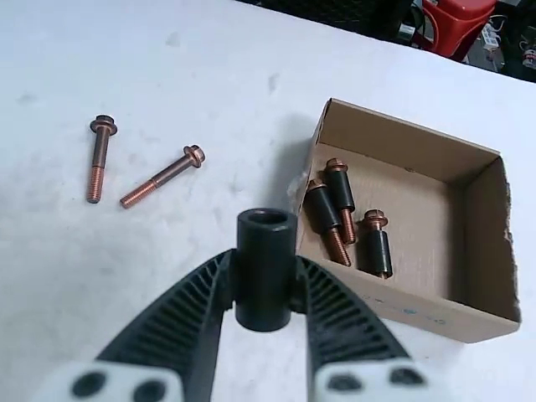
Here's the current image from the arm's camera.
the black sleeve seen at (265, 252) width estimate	0.8 inches
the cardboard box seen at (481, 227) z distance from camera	12.2 inches
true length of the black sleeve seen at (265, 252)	1.7 inches
